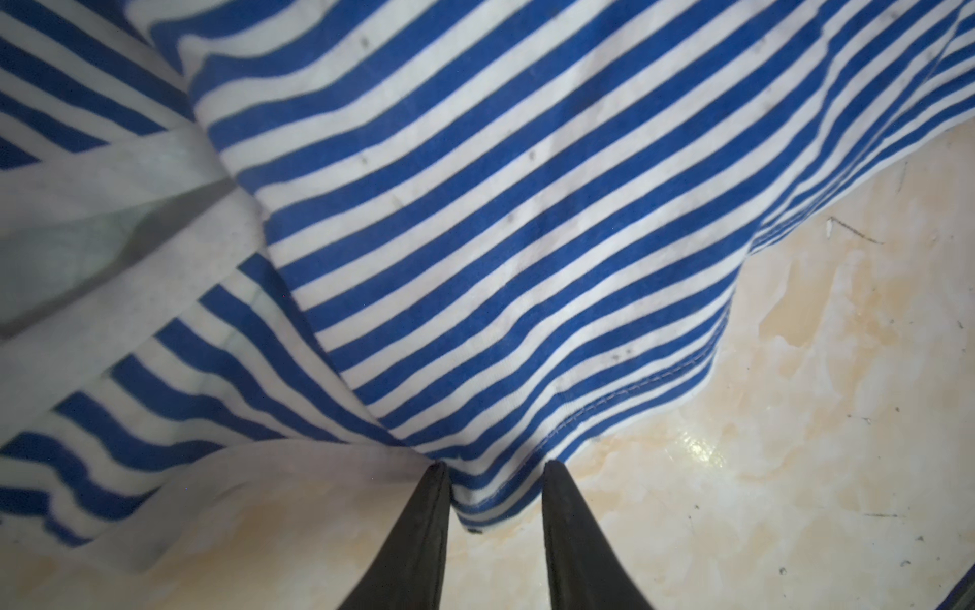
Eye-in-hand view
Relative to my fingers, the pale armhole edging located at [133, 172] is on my left.
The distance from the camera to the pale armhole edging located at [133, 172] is 7 centimetres.
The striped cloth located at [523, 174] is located 8 centimetres from the end effector's fingertips.
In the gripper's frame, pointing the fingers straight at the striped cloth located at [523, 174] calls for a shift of 1 centimetre to the right and 8 centimetres up.
